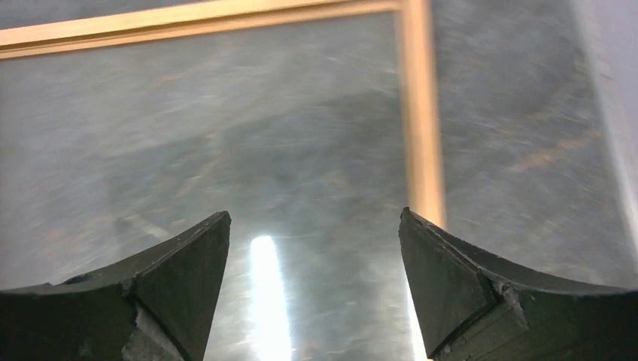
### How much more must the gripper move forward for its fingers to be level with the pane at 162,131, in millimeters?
140 mm

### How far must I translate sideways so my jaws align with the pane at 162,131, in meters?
left: 0.139 m

